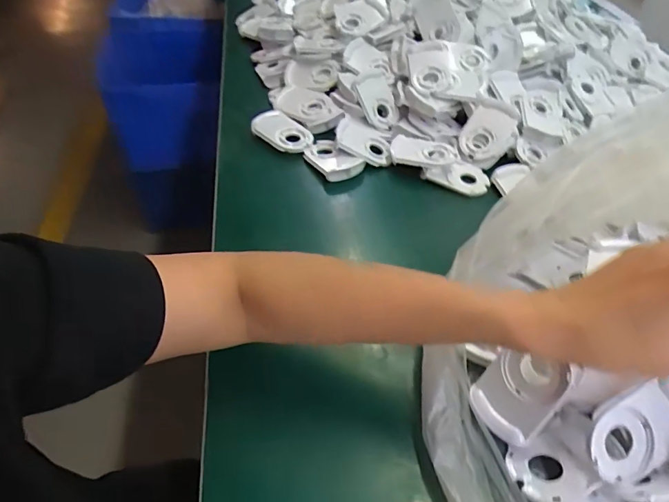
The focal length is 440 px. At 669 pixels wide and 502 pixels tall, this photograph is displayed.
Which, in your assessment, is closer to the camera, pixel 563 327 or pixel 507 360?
pixel 563 327

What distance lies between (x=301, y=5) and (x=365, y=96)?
34.6 centimetres

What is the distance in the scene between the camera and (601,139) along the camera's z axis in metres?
0.388

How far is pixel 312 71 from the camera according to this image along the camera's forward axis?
26.30 inches

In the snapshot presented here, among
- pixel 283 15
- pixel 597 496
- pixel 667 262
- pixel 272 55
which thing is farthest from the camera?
pixel 283 15

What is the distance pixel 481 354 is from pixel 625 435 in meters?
0.112

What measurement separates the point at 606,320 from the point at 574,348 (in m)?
0.025

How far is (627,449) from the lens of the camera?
315 millimetres

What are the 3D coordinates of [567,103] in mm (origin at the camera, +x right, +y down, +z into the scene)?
(350, -221, 669)

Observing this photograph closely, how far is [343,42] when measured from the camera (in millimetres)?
674

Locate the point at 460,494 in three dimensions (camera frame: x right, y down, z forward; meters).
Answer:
(0.087, 0.169, 0.309)

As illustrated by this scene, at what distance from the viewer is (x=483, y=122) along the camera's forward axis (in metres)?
0.595

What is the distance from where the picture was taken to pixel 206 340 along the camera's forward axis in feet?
1.028

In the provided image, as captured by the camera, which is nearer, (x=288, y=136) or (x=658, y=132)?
(x=658, y=132)

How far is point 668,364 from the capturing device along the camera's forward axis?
261mm

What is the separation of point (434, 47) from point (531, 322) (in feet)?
1.597

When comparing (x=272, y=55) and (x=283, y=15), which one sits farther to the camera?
(x=283, y=15)

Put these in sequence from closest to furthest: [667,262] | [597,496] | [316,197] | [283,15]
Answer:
[667,262], [597,496], [316,197], [283,15]

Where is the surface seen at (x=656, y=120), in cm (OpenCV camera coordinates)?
(27.8, -11.3, 38.5)

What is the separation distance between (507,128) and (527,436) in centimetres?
40.0

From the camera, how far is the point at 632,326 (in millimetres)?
257

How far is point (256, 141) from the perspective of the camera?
1.945 feet

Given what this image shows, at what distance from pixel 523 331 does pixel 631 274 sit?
69mm
